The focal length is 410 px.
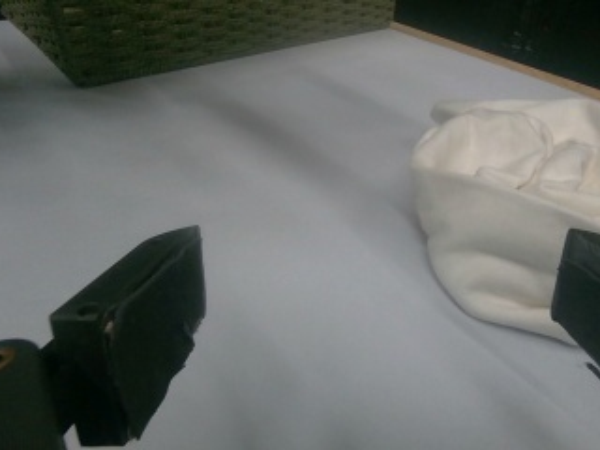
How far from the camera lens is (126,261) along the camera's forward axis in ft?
0.251

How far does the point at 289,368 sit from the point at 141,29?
311 mm

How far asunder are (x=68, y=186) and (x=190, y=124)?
0.310 ft

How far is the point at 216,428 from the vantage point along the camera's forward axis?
139mm

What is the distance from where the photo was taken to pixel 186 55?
0.375m

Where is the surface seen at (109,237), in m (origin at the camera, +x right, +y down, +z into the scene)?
(-0.094, 0.006, 0.211)

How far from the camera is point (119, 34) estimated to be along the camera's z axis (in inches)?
13.23

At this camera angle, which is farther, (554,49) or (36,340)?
(554,49)

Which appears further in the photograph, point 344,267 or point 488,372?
point 344,267

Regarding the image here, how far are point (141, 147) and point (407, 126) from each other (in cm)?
19.1

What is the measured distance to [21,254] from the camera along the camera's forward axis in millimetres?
201

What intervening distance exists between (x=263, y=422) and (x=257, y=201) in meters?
0.125

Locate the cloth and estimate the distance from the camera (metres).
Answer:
(559, 188), 0.152 metres

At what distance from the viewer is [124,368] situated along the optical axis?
63 millimetres

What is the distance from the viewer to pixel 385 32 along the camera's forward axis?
0.495m

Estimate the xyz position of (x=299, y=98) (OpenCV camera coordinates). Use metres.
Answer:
(0.000, -0.106, 0.342)

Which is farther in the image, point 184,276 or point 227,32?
point 227,32

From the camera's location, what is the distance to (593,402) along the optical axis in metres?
0.142
